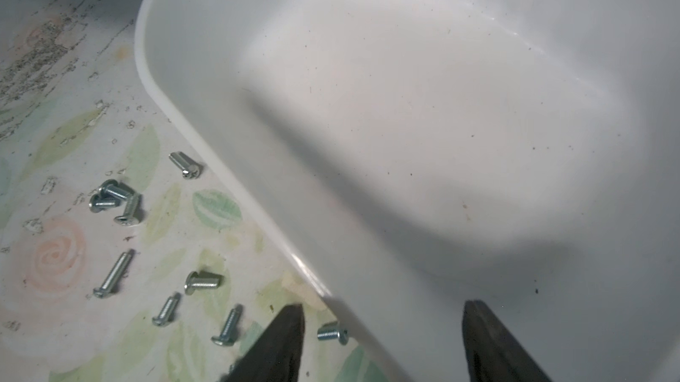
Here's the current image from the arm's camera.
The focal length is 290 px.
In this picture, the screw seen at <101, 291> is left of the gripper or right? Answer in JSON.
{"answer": "left"}

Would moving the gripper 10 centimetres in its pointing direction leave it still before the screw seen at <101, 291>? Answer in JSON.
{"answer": false}

